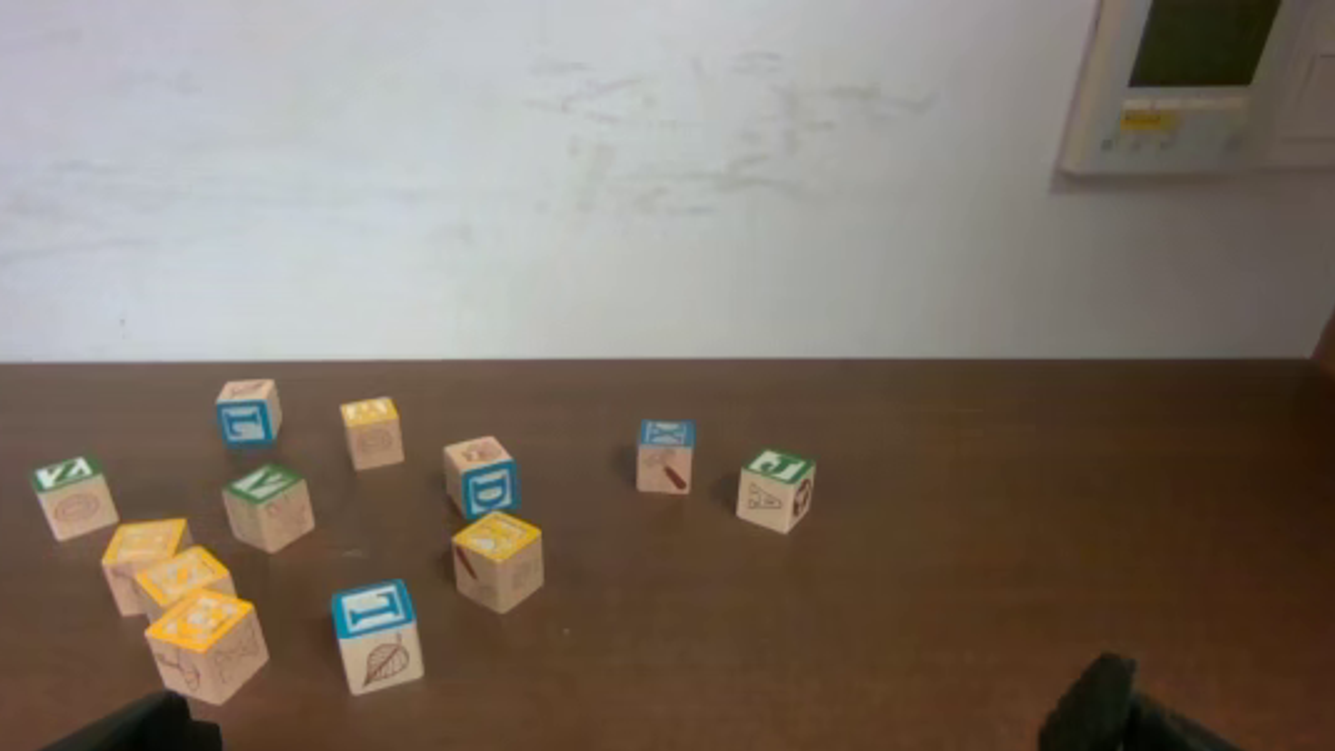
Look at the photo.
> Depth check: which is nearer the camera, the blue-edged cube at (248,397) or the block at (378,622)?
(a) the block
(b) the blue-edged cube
a
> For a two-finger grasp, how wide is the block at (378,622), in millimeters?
29 millimeters
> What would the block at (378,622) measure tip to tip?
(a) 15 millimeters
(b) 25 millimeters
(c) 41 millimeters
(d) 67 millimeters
c
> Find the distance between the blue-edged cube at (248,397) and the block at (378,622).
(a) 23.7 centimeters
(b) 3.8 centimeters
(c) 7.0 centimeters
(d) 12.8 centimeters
a
